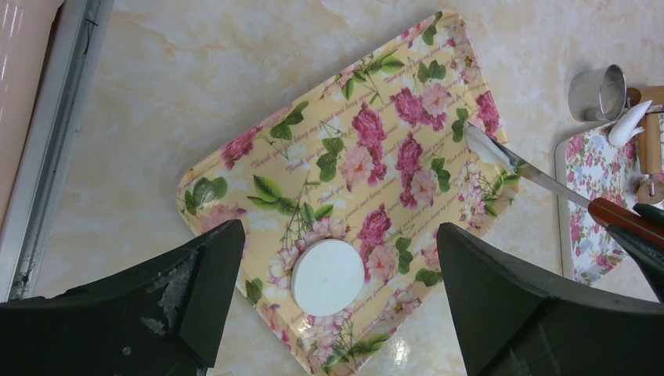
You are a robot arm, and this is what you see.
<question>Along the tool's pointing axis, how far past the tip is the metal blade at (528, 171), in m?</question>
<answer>About 0.114 metres.</answer>
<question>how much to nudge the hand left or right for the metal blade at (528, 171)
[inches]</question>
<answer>Close to 6.4 inches right.</answer>
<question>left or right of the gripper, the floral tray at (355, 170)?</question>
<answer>Right for the floral tray at (355, 170).</answer>
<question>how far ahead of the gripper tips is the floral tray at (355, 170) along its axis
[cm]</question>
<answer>11.1 centimetres in the pointing direction.</answer>
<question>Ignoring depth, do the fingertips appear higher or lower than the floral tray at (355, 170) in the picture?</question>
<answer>In the picture, the fingertips appear lower than the floral tray at (355, 170).</answer>
